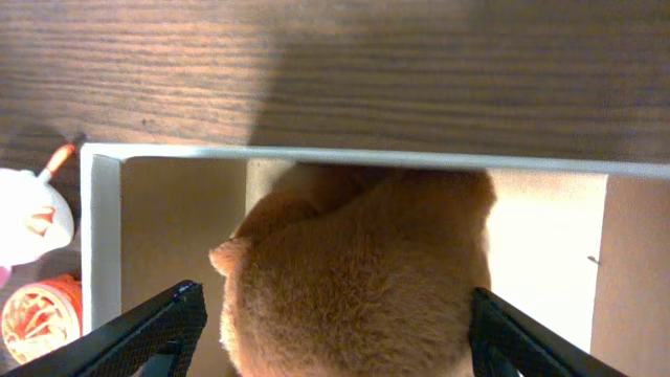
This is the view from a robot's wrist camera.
Would a move to the left bring the gripper in line with the orange toy at 43,307?
yes
What's the distance to the orange toy at 43,307 from the camera position? Answer in a sentence.
The depth is 192 millimeters.
